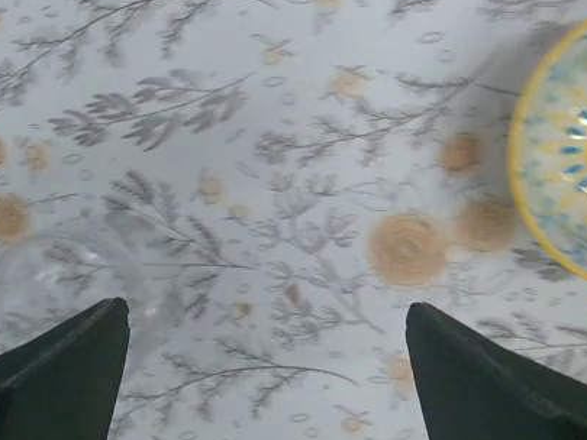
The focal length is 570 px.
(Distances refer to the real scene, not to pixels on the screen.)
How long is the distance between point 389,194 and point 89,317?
0.651ft

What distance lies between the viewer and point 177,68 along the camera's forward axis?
29.5 centimetres

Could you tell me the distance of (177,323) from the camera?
1.030ft

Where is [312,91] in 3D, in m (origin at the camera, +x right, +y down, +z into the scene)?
(0.009, -0.065, 0.291)

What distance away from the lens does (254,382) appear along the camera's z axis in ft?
1.033

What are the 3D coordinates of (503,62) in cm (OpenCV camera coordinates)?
(10.2, -7.6, 28.2)

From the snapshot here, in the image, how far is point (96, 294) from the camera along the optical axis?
12.42 inches

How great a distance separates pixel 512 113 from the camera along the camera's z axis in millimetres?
284

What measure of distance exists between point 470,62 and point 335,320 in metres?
0.147

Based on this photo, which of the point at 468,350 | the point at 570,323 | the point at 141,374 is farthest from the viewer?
the point at 141,374

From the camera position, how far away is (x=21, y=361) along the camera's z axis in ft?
0.313

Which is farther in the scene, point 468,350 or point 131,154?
point 131,154

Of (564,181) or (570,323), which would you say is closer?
(564,181)

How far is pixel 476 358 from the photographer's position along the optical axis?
10.2 centimetres

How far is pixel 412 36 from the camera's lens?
284mm

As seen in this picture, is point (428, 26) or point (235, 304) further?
point (235, 304)

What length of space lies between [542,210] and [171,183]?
183 mm

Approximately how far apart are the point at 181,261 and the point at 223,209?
3.7cm

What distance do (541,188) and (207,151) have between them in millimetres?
165

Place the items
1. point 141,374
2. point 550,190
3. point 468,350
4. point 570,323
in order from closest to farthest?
point 468,350 < point 550,190 < point 570,323 < point 141,374

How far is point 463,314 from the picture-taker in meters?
0.300

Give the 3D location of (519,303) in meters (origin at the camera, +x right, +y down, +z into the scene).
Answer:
(0.117, 0.043, 0.297)

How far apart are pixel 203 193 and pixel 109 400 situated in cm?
18.2
